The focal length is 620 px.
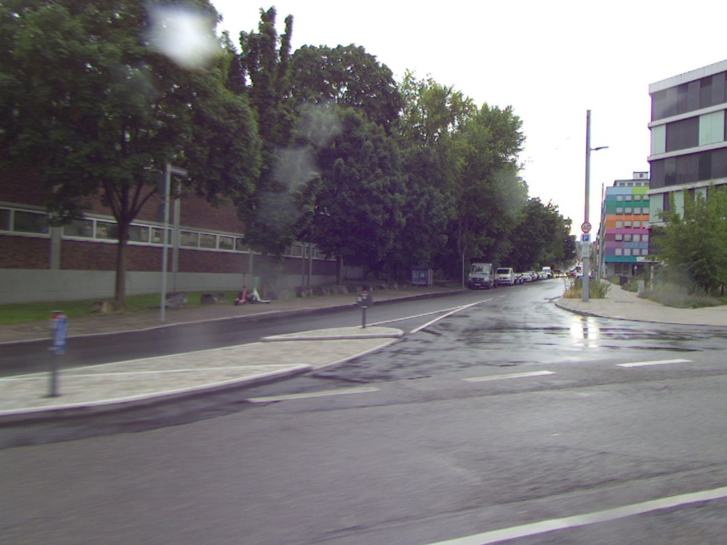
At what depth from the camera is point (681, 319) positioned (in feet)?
63.1

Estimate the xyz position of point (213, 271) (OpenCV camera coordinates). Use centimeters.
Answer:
(-802, -5, 3337)

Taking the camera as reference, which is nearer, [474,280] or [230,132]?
[230,132]

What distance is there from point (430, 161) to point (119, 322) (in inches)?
1292

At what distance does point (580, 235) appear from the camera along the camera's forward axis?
33.1m

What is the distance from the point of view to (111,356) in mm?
10259

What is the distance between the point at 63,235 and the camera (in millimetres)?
23750

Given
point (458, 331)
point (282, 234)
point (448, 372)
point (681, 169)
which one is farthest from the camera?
point (681, 169)

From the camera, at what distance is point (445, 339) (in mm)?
13069

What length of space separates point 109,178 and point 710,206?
2641cm

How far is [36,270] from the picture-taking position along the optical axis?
22.7m

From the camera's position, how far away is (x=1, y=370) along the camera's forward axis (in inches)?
361

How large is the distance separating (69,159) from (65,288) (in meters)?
8.30

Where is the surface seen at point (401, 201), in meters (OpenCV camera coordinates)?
(2.68, -4.76, 43.03)

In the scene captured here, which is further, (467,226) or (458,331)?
(467,226)

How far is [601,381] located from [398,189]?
120ft

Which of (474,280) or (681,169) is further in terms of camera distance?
(681,169)

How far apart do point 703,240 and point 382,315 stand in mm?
21270

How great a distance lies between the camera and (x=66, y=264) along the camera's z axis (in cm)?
2396

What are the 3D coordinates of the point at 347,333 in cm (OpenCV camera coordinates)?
(-37, 131, 1388)

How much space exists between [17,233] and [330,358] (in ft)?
54.7

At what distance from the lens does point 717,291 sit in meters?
31.5

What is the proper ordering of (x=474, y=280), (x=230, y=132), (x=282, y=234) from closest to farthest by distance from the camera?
1. (x=230, y=132)
2. (x=282, y=234)
3. (x=474, y=280)
